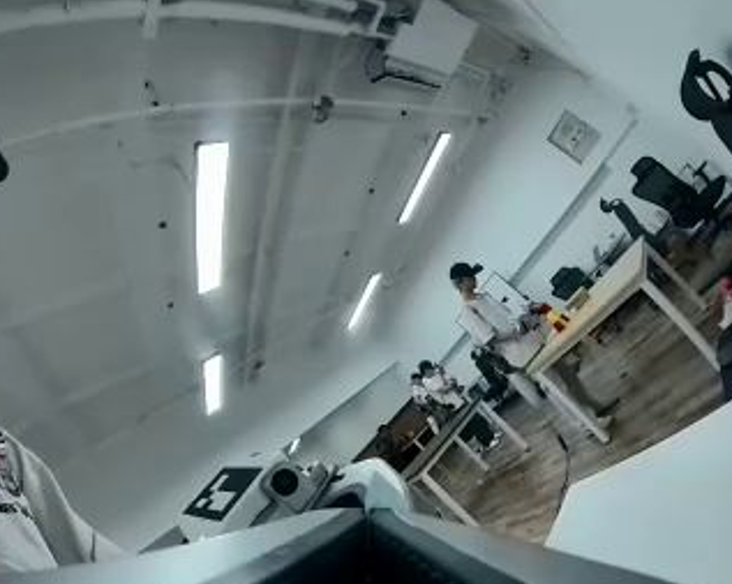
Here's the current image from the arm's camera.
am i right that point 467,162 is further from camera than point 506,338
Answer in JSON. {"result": true}
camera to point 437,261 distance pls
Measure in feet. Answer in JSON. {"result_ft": 19.0}
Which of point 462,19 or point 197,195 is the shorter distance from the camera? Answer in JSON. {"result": "point 197,195"}
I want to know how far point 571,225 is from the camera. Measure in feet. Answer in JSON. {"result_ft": 14.1}
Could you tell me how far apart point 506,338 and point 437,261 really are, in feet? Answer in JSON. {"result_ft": 10.9}
